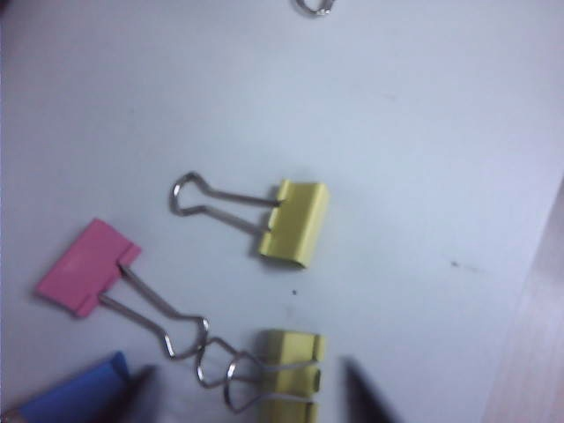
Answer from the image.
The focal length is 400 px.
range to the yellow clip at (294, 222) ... 12.2cm
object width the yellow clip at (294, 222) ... 1.6cm
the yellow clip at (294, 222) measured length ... 2.5cm
